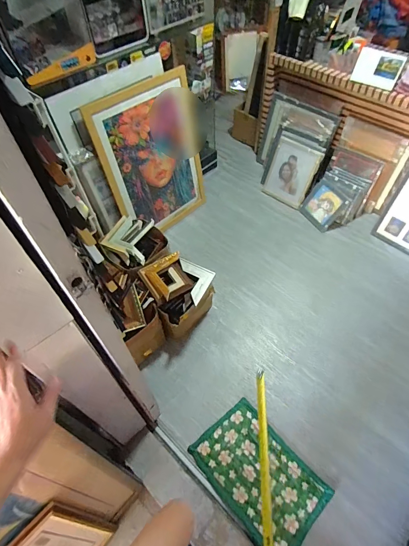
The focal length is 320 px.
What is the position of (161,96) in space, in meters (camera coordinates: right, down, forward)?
(-0.229, -0.930, 1.687)

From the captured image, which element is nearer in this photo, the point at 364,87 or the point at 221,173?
the point at 364,87

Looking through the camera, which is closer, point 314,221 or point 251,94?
point 314,221

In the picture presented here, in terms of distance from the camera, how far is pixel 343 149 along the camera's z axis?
81.91 inches

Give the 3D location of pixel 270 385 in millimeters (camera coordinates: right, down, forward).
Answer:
(305, 519, 1482)

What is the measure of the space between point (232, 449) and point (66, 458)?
2.119ft

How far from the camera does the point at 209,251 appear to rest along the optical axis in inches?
76.55

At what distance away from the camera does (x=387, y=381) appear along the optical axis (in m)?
1.437

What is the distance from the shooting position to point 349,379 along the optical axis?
1.447 meters

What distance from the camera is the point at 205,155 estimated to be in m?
2.327

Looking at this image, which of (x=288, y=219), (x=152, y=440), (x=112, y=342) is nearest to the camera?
(x=112, y=342)

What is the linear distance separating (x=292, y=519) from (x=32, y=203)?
1373 mm

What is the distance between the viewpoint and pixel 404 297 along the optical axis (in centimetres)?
200.8

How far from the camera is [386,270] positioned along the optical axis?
1.998 metres

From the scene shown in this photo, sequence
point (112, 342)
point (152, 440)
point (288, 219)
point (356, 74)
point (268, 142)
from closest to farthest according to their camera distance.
point (112, 342) → point (152, 440) → point (356, 74) → point (288, 219) → point (268, 142)

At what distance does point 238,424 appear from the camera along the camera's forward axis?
4.536 feet

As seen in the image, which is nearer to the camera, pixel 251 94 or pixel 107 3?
pixel 107 3

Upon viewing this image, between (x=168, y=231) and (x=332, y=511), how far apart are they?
1596 millimetres

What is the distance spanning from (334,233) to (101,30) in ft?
5.446

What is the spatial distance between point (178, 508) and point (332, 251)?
5.641 ft

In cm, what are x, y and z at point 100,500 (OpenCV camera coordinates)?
(-37.4, 81.6, 114.7)

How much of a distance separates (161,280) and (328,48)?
1694mm

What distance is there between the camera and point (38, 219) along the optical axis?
45.0 centimetres
